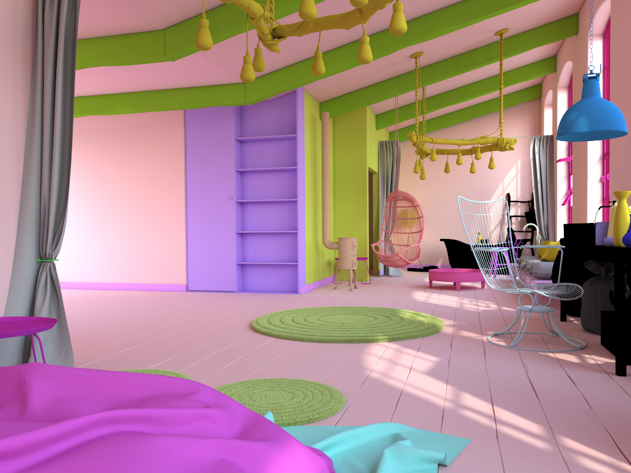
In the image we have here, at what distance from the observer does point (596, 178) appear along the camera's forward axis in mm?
7502

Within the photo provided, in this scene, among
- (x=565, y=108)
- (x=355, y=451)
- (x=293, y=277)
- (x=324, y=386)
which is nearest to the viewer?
(x=355, y=451)

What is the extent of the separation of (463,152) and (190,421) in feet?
26.2

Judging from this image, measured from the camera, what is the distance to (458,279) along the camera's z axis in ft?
27.3

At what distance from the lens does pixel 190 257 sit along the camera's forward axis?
847cm

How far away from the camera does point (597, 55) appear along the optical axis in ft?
24.5

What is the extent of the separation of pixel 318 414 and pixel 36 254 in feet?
7.48

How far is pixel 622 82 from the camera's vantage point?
5.81 meters

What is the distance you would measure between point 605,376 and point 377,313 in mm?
2613

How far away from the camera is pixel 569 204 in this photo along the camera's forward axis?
32.6 feet

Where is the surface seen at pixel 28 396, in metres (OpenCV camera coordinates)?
(-0.92, 0.49, 1.76)

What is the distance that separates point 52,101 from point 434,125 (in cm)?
1014

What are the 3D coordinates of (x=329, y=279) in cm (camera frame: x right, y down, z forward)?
(26, 65, 976)

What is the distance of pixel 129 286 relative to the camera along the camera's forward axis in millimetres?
8762

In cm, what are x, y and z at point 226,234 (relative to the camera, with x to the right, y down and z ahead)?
(-135, -13, 830)

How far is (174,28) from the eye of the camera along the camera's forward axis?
5.34m

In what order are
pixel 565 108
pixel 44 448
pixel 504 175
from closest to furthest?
pixel 44 448, pixel 565 108, pixel 504 175

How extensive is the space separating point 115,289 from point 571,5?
26.4 feet

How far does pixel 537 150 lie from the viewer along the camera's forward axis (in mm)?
10411

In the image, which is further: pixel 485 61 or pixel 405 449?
pixel 485 61

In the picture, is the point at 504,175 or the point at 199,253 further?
the point at 504,175

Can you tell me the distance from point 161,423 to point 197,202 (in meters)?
7.04

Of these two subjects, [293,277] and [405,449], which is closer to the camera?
[405,449]
